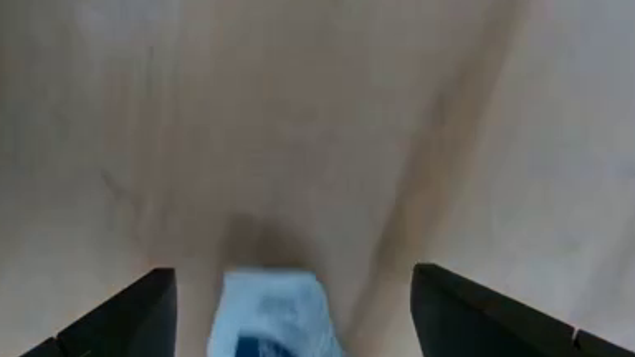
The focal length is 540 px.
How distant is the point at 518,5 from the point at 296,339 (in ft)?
0.255

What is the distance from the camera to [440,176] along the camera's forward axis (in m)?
0.111

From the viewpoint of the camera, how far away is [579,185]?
0.379 ft

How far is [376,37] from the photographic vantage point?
9.8cm

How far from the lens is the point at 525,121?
0.355ft

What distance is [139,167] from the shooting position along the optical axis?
10.2cm

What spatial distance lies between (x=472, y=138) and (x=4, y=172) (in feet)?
0.302

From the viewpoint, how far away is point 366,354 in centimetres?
12.8

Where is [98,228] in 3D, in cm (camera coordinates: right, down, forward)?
(-4.6, 1.1, 10.6)

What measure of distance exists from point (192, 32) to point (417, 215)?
58 millimetres

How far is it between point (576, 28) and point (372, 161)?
4.2 cm

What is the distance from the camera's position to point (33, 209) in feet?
0.337

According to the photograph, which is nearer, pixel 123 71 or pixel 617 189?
pixel 123 71

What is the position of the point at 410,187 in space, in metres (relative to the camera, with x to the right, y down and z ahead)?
(0.018, 0.002, 0.111)

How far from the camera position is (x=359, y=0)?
0.095 metres

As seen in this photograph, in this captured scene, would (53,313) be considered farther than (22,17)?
Yes

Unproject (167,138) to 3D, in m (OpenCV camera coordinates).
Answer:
(-0.029, -0.008, 0.100)

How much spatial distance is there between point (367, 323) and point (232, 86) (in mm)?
62

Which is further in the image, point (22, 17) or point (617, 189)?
point (617, 189)

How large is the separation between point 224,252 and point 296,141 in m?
0.029

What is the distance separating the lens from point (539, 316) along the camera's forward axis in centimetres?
8.3
